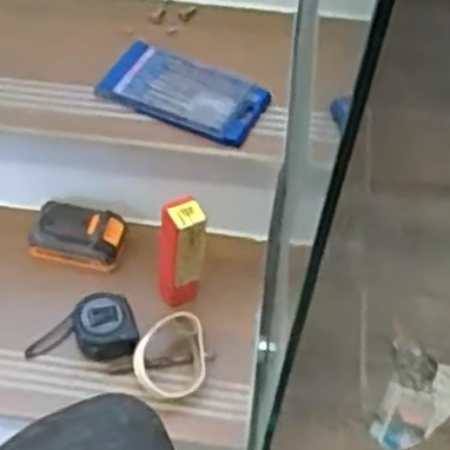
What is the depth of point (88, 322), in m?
0.955
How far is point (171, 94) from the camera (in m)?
0.962
